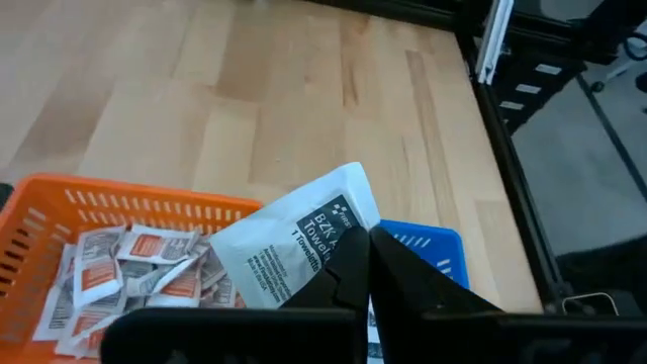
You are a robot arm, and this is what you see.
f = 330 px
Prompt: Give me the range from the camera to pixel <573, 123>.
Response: 156.4 centimetres.

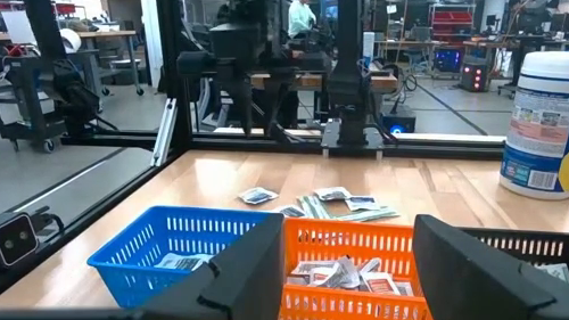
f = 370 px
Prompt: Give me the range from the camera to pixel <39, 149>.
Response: 328.4 centimetres.

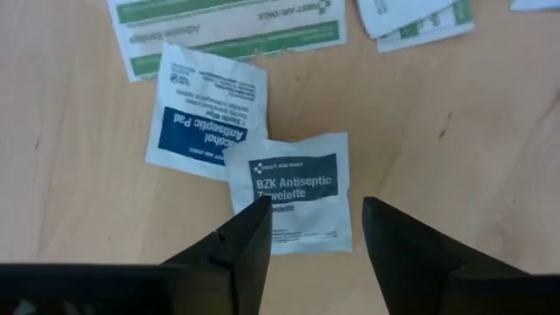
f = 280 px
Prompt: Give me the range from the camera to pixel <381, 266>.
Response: 8.0 centimetres.

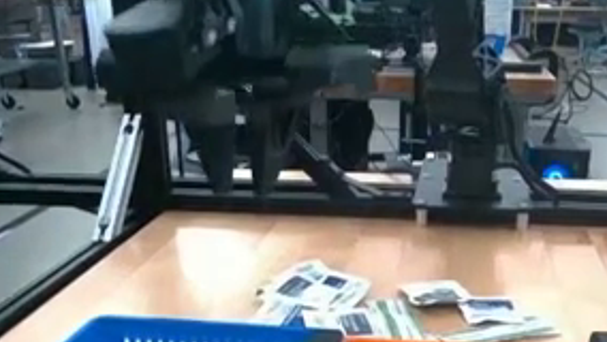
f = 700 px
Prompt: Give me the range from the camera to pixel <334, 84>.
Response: 39.7 centimetres.

